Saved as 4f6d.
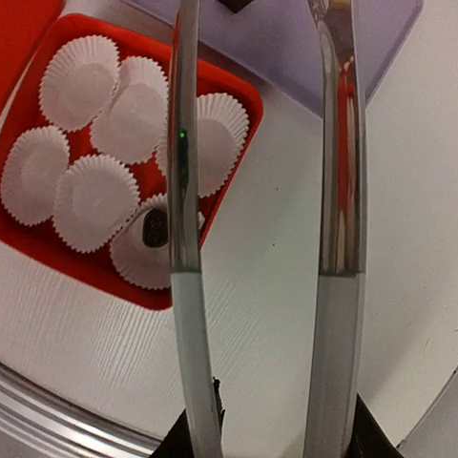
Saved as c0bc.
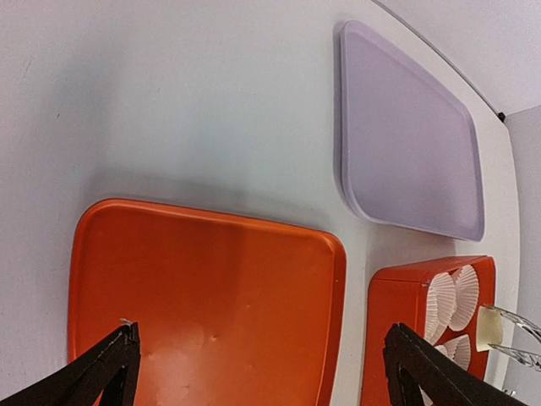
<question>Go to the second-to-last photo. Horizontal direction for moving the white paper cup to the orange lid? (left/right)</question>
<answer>Left</answer>
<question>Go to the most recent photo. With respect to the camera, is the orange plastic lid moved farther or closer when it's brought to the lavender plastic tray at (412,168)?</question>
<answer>Farther</answer>
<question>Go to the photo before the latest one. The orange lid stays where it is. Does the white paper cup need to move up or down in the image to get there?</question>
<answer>Up</answer>
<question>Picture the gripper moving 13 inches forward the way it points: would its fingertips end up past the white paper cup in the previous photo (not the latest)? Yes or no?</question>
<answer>Yes</answer>
